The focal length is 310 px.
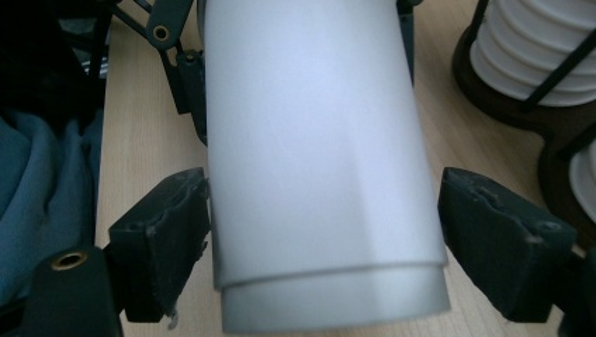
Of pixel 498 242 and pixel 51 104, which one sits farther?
pixel 51 104

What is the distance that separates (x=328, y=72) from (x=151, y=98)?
221 millimetres

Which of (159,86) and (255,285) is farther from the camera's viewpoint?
(159,86)

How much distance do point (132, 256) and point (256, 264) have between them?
26 mm

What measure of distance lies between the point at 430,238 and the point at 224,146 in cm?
5.6

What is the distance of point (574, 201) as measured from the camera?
6.60 inches

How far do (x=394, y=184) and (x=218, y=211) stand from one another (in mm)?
45

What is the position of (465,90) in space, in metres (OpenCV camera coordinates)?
(0.120, -0.056, 0.215)

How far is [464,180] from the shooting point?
0.268ft

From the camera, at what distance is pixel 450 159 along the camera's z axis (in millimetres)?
199

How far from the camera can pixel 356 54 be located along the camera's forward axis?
0.257ft

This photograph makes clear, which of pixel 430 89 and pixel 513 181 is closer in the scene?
pixel 513 181

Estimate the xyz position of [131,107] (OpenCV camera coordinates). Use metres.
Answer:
(-0.136, -0.051, 0.251)

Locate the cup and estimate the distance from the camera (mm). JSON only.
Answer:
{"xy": [316, 162], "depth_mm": 71}

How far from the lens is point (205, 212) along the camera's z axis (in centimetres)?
8.9

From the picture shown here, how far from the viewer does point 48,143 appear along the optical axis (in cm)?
23.3

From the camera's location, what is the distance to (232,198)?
76 millimetres

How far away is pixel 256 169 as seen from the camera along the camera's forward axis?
7.3cm
